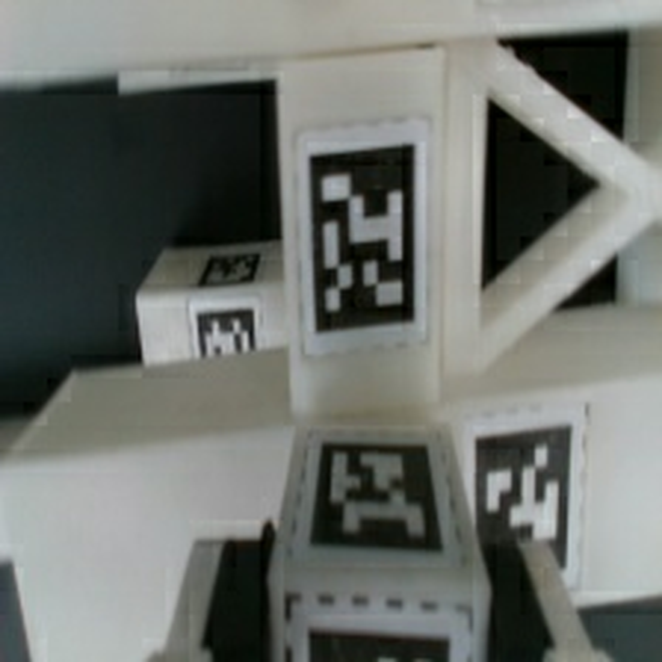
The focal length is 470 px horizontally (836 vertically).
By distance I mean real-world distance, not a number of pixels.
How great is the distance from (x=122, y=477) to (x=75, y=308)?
108 millimetres

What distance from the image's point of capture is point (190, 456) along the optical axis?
89 mm

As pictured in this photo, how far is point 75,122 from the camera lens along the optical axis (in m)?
0.168

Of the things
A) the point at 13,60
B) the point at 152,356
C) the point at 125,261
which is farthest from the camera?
the point at 125,261

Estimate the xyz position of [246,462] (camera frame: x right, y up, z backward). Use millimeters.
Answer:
(-17, -15, -89)

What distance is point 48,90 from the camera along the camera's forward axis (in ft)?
0.546

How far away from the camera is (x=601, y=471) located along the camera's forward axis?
3.60 inches

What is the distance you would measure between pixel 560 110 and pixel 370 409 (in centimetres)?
4.7

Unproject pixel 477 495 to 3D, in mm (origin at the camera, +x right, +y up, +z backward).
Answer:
(28, -19, -92)

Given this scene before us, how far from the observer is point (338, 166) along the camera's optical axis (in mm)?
81

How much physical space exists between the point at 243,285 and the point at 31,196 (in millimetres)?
87

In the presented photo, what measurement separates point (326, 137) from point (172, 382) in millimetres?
50

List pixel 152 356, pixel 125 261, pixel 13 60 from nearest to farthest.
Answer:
1. pixel 13 60
2. pixel 152 356
3. pixel 125 261

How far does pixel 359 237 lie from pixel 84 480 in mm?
58

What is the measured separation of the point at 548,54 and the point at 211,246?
0.130 meters

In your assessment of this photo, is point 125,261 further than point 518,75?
Yes

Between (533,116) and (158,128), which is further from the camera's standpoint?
(158,128)

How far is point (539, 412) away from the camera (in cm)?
8.9

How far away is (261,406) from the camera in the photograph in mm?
94

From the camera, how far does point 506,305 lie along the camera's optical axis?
0.096 m

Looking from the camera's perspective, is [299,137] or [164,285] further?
[164,285]

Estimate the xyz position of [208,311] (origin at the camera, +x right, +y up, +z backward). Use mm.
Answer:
(-41, 3, -151)

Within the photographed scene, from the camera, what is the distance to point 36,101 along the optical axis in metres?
0.167
